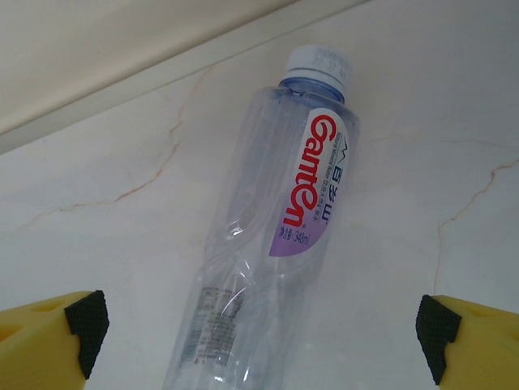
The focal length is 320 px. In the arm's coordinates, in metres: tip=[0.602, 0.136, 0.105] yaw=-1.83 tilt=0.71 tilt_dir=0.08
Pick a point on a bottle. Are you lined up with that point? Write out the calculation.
Bottle: at (265, 247)
Going straight down, the gripper lands at: (284, 296)
Offset right in the picture ≈ -0.007 m
Offset up in the picture ≈ 0.019 m
Picture right, in the arm's axes = (cos(yaw), sin(yaw)) = (cos(-1.83), sin(-1.83)) = (-0.256, -0.967)
Picture up, in the arm's axes = (-sin(yaw), cos(yaw)) = (0.967, -0.256)
Move = offset right · picture right + offset up · picture up = -0.007 · (-0.256, -0.967) + 0.019 · (0.967, -0.256) = (0.020, 0.002) m
Target = tip + move = (0.602, 0.136) + (0.020, 0.002) = (0.622, 0.138) m
Length of the move = √(0.020² + 0.002²) = 0.02010 m
Lined up (within 0.02 m)? 0.02010 ≥ 0.02, so no
